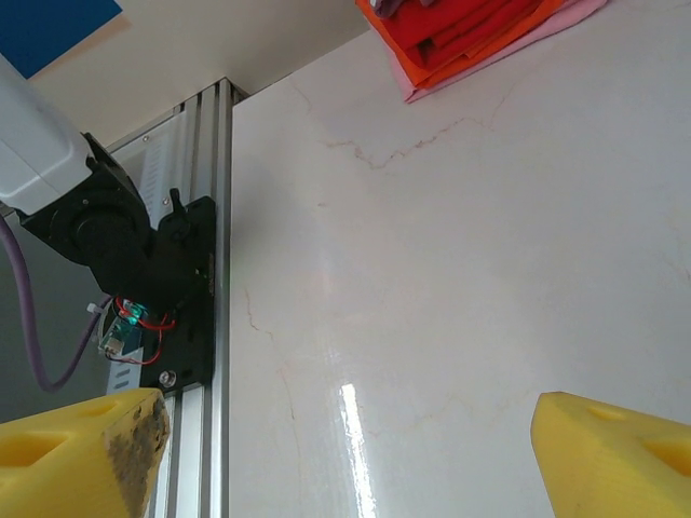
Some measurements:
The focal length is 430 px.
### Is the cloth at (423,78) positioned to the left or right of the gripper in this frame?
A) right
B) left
A

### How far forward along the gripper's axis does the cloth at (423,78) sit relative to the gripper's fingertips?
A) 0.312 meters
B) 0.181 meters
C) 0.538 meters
A

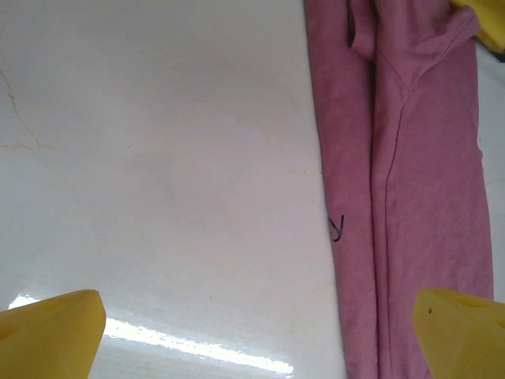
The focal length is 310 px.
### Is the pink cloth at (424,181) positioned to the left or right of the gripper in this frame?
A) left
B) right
B

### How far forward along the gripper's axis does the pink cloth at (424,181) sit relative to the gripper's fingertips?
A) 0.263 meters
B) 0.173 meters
B

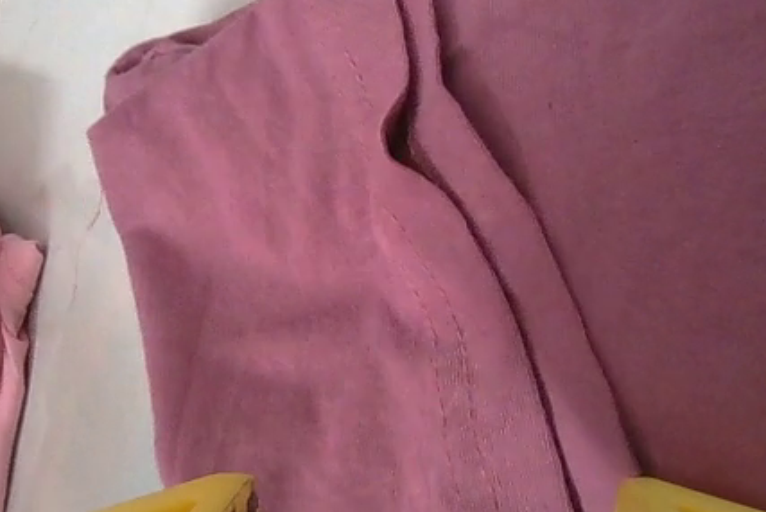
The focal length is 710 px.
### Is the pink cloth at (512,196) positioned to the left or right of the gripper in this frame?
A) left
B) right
B

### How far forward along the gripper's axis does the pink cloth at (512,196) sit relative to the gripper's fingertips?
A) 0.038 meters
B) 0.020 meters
A

